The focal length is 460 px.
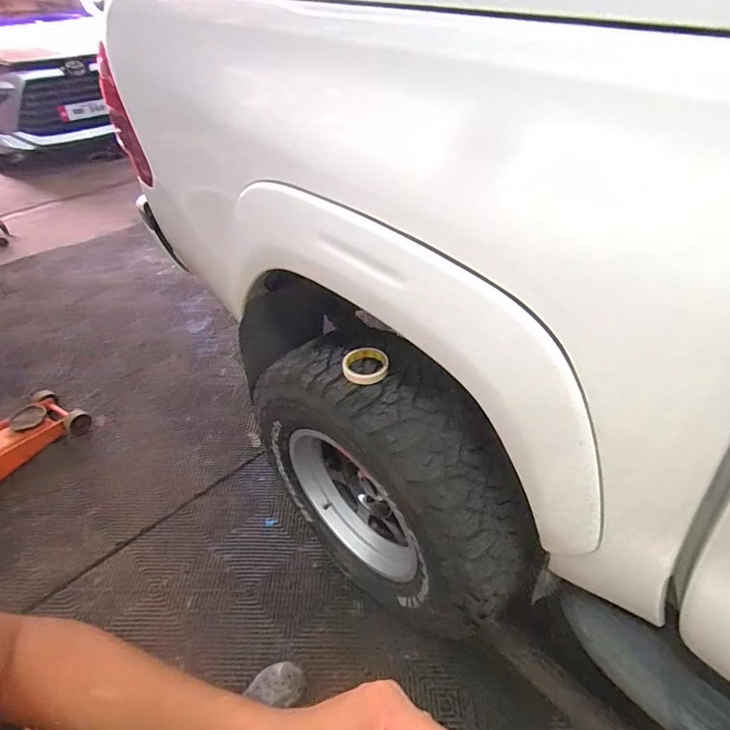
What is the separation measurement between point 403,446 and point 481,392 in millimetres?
244

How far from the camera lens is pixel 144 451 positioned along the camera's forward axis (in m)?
1.685

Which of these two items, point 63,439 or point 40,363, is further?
point 40,363

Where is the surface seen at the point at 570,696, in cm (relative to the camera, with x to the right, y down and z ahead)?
(53.4, 85.9, 120.0)

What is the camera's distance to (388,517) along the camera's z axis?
1.233m

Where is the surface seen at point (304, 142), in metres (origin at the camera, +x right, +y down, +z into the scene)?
(-0.165, -0.611, 1.266)

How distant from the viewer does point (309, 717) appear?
0.303 metres

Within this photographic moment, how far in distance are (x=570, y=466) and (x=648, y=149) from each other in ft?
1.315

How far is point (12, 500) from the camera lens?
147.3 centimetres

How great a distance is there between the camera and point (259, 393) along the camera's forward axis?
1.190 metres

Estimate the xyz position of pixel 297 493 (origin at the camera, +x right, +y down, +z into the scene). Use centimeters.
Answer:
(-19.9, 37.9, 136.2)

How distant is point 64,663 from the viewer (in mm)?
330

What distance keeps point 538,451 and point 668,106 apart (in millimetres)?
435

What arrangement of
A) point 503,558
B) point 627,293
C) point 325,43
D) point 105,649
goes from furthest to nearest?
point 503,558
point 325,43
point 627,293
point 105,649

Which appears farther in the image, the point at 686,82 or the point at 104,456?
the point at 104,456

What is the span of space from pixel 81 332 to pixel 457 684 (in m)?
1.966

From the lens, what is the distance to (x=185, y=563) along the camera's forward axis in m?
1.402

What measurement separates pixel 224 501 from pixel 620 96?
149.0 centimetres

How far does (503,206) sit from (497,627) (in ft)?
3.821

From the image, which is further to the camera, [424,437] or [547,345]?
[424,437]

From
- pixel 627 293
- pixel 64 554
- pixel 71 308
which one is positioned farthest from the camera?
pixel 71 308

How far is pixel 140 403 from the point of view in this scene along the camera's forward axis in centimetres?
182.5

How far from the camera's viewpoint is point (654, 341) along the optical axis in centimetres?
58.2
